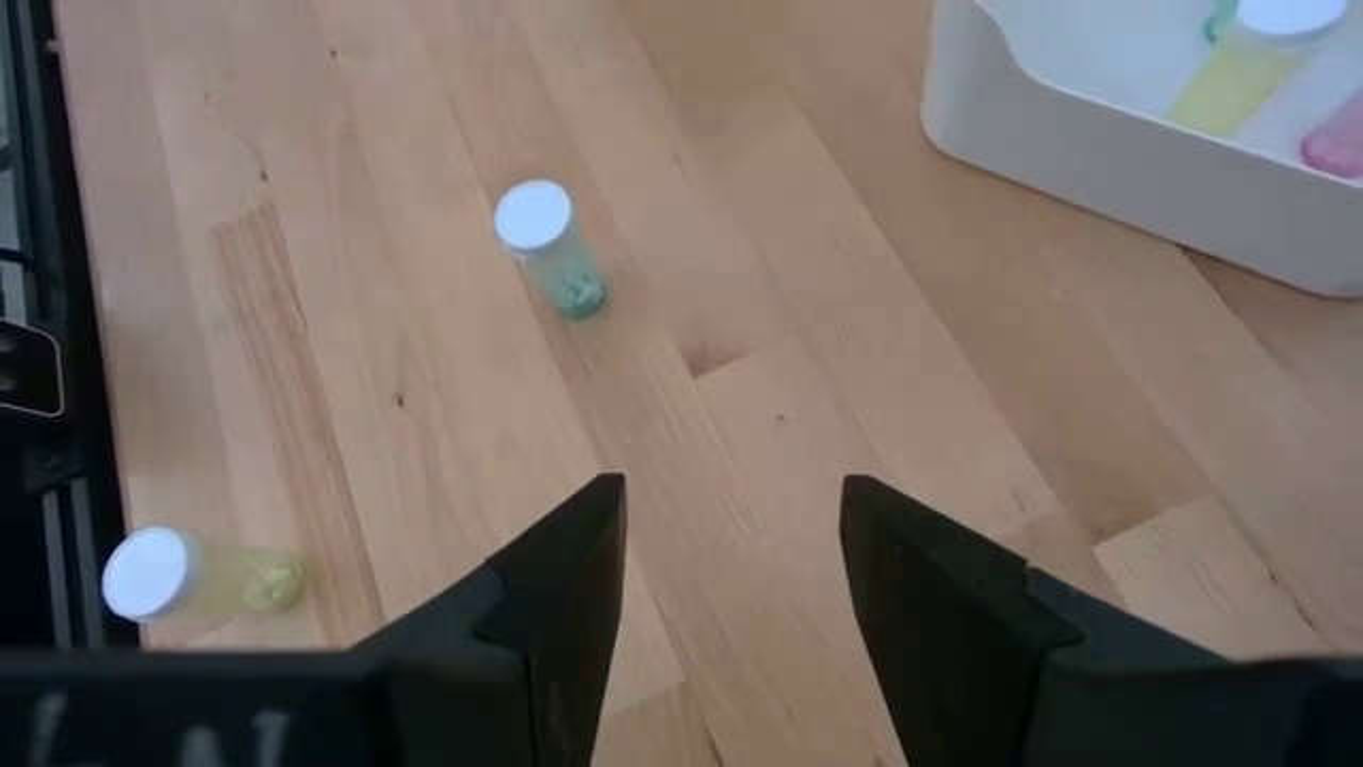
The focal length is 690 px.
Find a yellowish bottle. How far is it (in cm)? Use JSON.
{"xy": [177, 574], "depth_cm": 20.4}
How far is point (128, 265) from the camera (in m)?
0.33
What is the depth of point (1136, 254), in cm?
26.3
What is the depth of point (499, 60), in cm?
33.8
